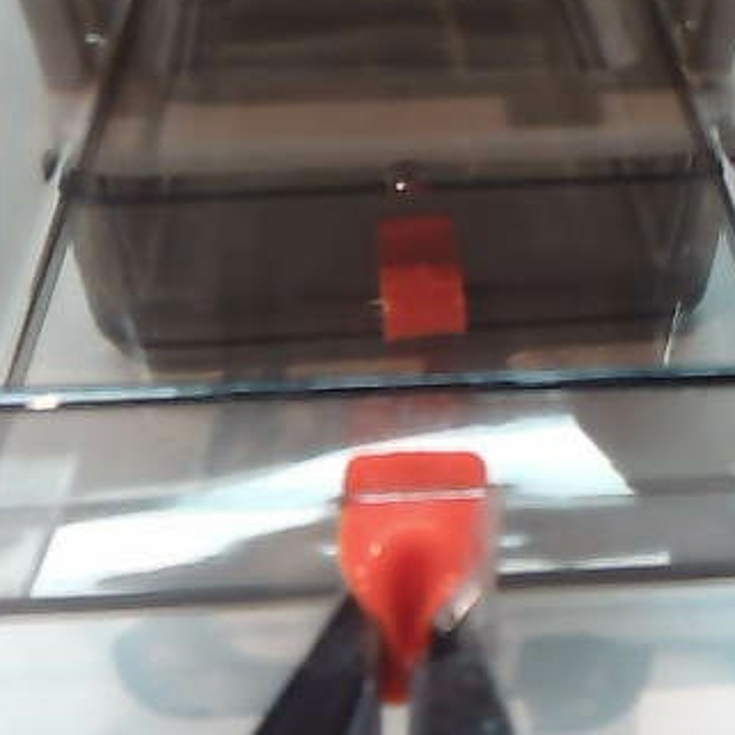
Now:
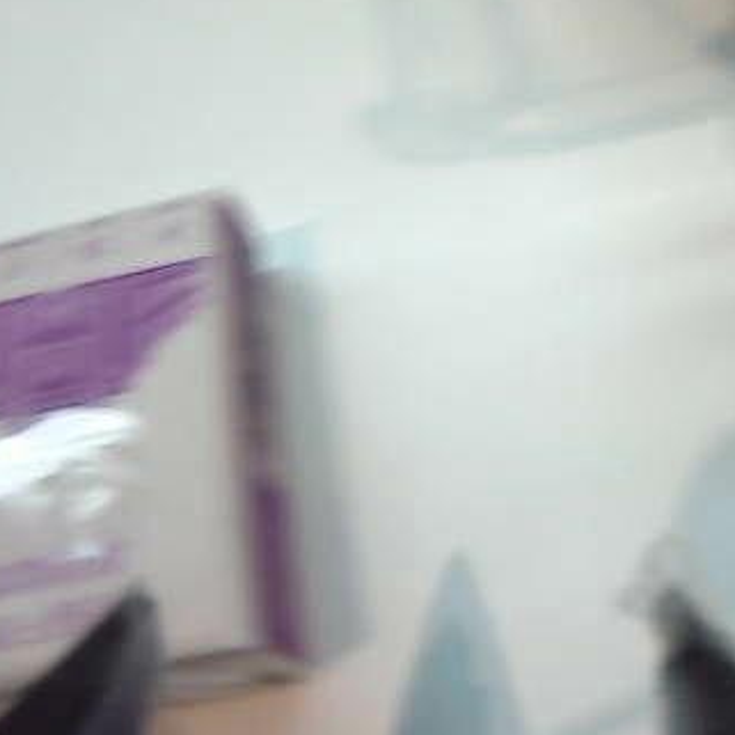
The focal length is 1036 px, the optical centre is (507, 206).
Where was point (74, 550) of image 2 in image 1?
out of view
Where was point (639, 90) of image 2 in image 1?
[24, 695]
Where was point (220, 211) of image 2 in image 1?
out of view
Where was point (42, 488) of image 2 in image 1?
out of view
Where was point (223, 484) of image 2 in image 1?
out of view
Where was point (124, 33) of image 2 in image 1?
out of view
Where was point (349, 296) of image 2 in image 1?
out of view
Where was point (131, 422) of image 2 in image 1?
out of view
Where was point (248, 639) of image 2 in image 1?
out of view
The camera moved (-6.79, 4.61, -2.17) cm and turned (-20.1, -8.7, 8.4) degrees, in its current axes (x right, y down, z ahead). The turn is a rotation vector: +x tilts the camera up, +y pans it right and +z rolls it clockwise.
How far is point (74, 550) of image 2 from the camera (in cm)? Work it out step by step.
Same point in image 1: out of view, so can't triangulate
Depth: about 14.8 cm
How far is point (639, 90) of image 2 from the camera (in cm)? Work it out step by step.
Same point in image 1: (24, 695)
Lens distortion: small
With the camera's turn undone = (24, 695) rotated by (20.1, 8.7, -8.4) degrees = (281, 331)
Shift in x = 281 - 639 = -358 px
Pixels from centre = 281 - 507 = -226 px
Depth = (focal length * move right - pixels from centre * move ahead) / shift = (1036 * (-6.79) - (-226) * (-2.17)) / (-358) = (-7034.44 - 490.42) / (-358) = -7524.86 / (-358) = 21.0 cm
